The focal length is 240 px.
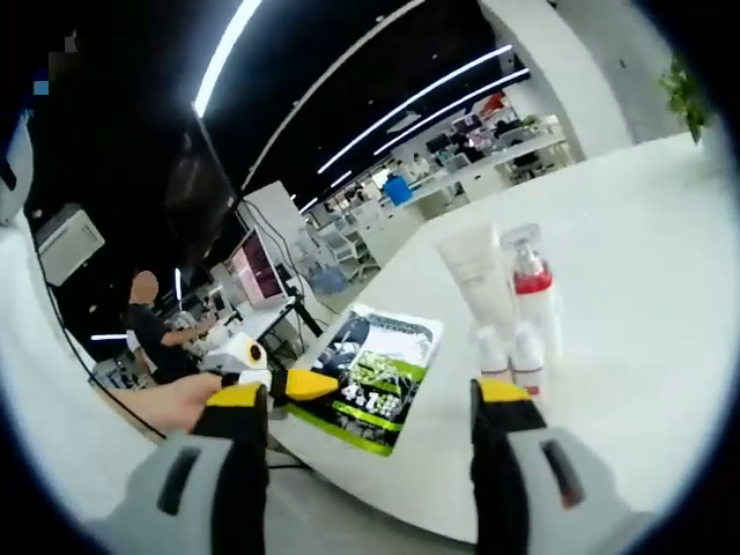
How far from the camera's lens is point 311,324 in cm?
88.8

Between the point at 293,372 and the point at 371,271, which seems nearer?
the point at 293,372

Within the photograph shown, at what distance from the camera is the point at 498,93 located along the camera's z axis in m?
3.514

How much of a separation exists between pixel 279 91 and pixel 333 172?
11.398 ft

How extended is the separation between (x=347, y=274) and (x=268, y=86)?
2.981 meters

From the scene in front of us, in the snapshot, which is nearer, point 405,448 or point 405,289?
point 405,448

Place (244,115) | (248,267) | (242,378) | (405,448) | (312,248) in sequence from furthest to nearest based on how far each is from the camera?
1. (312,248)
2. (244,115)
3. (248,267)
4. (405,448)
5. (242,378)

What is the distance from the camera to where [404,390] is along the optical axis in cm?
19.6

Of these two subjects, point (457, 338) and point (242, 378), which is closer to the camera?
point (242, 378)

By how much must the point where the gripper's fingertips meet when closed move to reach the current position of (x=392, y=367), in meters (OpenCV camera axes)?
(0.012, 0.030, 0.087)

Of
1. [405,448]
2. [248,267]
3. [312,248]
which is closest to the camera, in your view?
[405,448]

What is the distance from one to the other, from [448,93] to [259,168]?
14.534 ft

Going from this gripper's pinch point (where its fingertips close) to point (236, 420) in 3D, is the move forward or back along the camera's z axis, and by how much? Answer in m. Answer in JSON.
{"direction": "back", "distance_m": 0.053}

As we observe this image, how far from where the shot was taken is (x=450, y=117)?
444.5cm

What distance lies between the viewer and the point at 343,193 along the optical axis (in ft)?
17.430

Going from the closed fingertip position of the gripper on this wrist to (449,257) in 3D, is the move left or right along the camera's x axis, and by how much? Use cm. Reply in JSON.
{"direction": "right", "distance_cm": 6.4}

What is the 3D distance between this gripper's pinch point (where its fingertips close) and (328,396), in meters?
0.107

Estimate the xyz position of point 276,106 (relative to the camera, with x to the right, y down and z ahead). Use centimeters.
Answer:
(-113.6, -211.5, 232.7)

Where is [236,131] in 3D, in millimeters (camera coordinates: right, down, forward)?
(-1665, -1837, 2332)

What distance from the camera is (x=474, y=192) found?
2116 millimetres

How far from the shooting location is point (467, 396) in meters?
0.253

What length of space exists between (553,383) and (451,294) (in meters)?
0.314

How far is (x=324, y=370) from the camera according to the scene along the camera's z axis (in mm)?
229

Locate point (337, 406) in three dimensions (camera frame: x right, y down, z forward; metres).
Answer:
(-0.028, 0.118, 0.196)

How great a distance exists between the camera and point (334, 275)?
376.3 centimetres

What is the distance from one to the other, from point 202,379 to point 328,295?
377.7 centimetres

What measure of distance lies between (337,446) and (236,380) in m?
0.179
